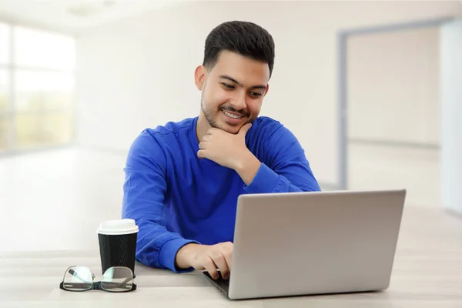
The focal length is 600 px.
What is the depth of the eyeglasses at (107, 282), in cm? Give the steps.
Opposite edges: (60, 284), (136, 285)
True size: about 14.2 cm
Size in pixels = sqrt((136 - 60)^2 + (285 - 284)^2) = 76 px
Distance = focal length * true size / size in pixels = 600 * 14.2 / 76 = 112.1 cm
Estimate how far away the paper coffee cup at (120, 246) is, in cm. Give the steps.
Opposite edges: (132, 219), (132, 273)
True size: about 10.5 cm
Size in pixels = 273 - 219 = 54 px
Distance = focal length * true size / size in pixels = 600 * 10.5 / 54 = 116.7 cm
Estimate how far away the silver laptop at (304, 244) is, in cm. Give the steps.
Opposite edges: (204, 273), (392, 266)
True size: about 33.1 cm
Size in pixels = sqrt((392 - 204)^2 + (273 - 266)^2) = 188 px
Distance = focal length * true size / size in pixels = 600 * 33.1 / 188 = 105.6 cm
